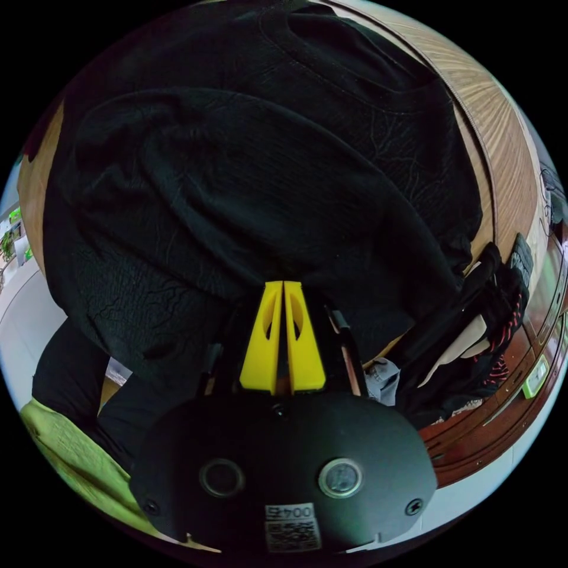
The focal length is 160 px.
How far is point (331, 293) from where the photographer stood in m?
0.136

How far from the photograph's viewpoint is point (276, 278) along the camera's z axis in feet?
0.414

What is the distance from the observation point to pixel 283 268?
123mm

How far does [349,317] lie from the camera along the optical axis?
149 mm
